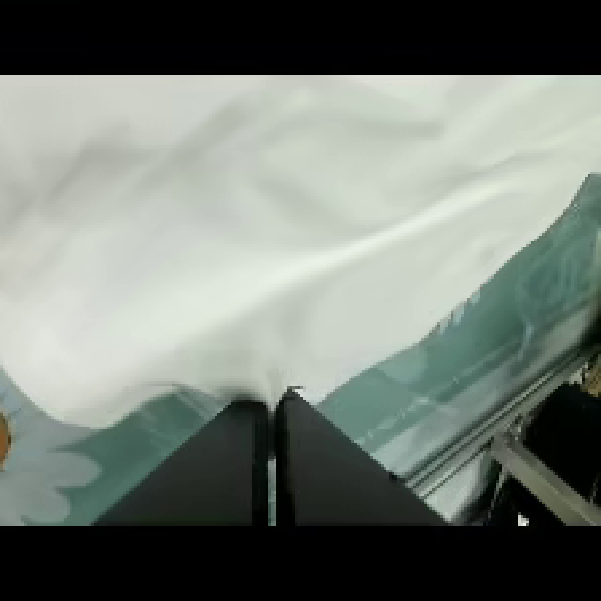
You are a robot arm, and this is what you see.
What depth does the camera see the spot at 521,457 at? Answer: About 0.562 metres
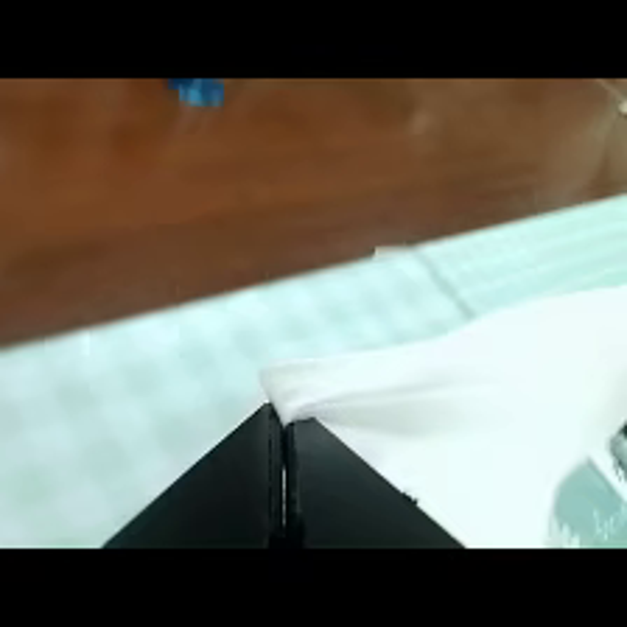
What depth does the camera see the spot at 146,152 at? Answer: About 0.955 metres
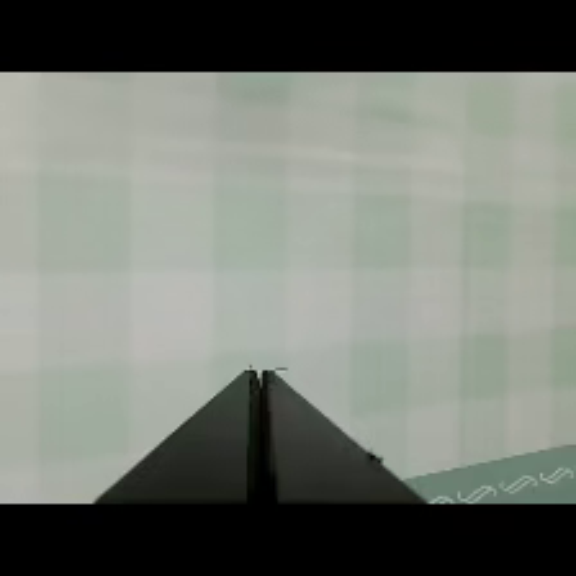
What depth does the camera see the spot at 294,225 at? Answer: About 0.310 metres
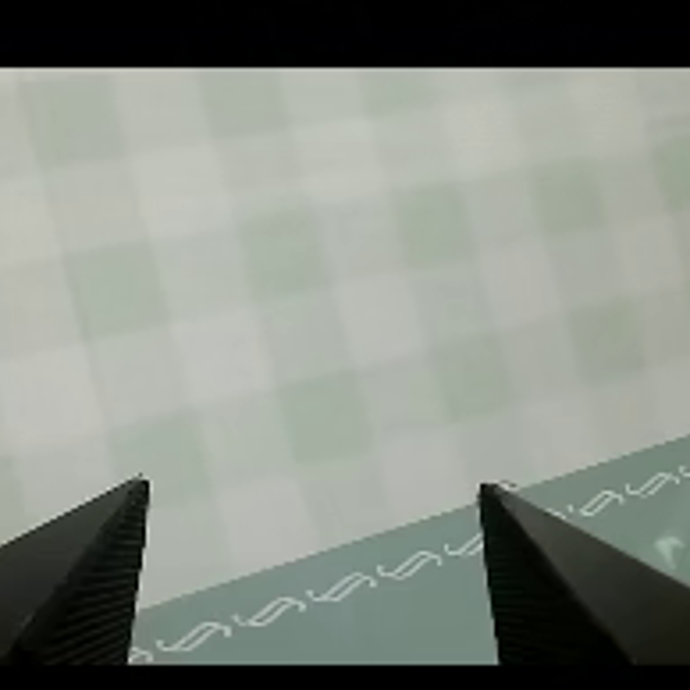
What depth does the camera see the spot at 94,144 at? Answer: About 0.378 metres
